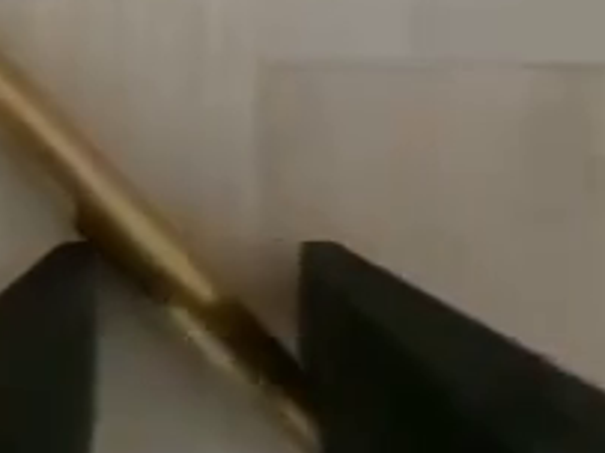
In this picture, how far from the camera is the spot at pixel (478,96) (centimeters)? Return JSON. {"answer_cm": 10.8}
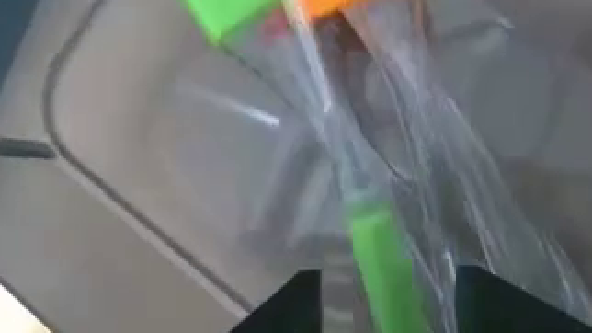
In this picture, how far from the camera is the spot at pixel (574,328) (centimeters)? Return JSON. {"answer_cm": 7.6}
